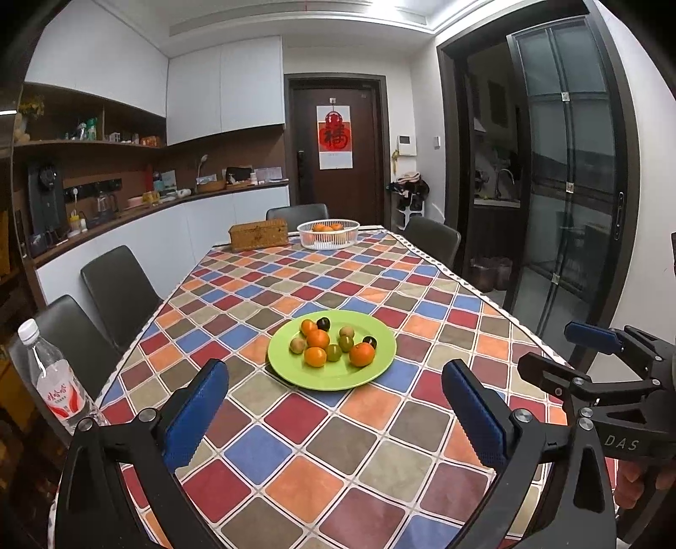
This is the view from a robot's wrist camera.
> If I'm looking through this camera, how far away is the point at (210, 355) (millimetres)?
446 mm.
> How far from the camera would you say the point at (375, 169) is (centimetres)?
246.0 cm.
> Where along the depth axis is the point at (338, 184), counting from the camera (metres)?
2.464 m.
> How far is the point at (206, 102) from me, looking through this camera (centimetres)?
150.3 cm.
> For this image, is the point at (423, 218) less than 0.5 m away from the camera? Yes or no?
No.
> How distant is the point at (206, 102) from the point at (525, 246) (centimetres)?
252.0 cm.
